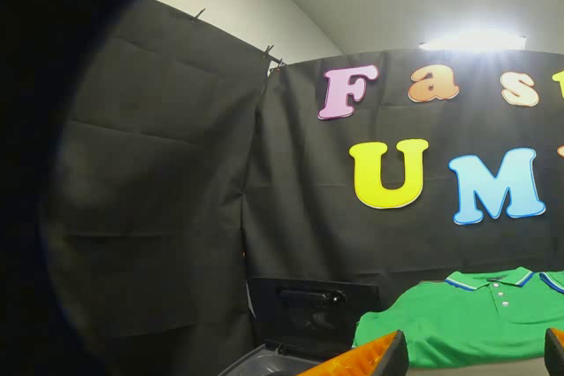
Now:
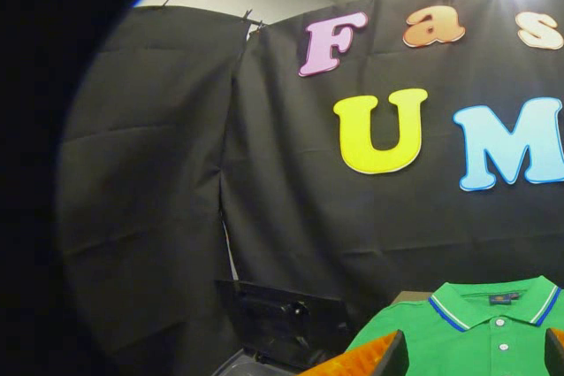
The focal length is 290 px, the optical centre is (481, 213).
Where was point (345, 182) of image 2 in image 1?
[357, 214]
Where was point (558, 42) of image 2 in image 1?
[534, 100]
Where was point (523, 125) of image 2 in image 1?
[505, 170]
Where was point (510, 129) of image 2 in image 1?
[494, 174]
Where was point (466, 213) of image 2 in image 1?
[459, 242]
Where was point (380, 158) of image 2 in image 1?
[388, 196]
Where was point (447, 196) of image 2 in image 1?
[444, 229]
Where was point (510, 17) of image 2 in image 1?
[496, 77]
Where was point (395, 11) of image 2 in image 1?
[401, 66]
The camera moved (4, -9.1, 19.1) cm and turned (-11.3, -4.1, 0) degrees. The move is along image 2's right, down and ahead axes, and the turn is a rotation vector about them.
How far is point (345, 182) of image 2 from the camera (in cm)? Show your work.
In image 1: (357, 214)
Lens distortion: too large to triangulate
Depth by eye ≈ 86.4 cm
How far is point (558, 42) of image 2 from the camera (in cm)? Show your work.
In image 1: (534, 100)
Lens distortion: too large to triangulate
Depth by eye ≈ 85.5 cm
